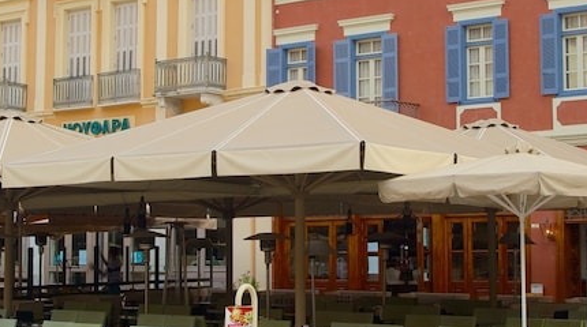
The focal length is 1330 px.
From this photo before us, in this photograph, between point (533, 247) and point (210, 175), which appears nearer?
point (210, 175)

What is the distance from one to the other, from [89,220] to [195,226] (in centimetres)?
518

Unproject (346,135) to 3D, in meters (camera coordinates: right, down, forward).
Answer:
(0.49, -0.26, 12.52)

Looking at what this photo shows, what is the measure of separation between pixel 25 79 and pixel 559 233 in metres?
14.9

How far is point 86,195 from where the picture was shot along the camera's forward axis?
1815cm

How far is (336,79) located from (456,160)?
13.1 meters

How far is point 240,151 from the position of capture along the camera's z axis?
1280 centimetres

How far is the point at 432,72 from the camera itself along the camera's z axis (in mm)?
25327

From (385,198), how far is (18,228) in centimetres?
876

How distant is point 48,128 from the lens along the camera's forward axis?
1741cm

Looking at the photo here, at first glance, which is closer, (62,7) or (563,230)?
(563,230)

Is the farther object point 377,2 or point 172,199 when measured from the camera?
point 377,2

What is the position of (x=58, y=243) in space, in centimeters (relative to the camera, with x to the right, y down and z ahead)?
(-590, 199, 3369)

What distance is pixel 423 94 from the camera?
2546 centimetres

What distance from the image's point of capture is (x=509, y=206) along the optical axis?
42.7 ft

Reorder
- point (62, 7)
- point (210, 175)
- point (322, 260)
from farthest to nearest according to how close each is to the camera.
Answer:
point (62, 7) → point (322, 260) → point (210, 175)

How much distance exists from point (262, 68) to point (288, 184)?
14010 millimetres

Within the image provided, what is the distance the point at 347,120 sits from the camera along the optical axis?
43.2ft

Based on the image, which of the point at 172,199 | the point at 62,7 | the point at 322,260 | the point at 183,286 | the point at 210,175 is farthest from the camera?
the point at 62,7

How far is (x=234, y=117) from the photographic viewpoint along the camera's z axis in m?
13.9

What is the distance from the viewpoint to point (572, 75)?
77.4ft

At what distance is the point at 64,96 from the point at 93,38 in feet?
4.97

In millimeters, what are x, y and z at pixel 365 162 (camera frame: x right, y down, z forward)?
(655, -8, 12207)
